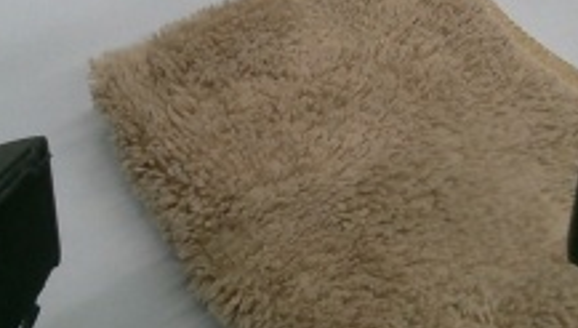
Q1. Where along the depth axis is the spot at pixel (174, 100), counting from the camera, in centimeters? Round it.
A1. 15

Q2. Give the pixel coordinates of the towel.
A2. (382, 193)

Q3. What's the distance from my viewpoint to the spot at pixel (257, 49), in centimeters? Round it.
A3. 16

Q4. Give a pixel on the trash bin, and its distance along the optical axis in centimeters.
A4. Not in the image

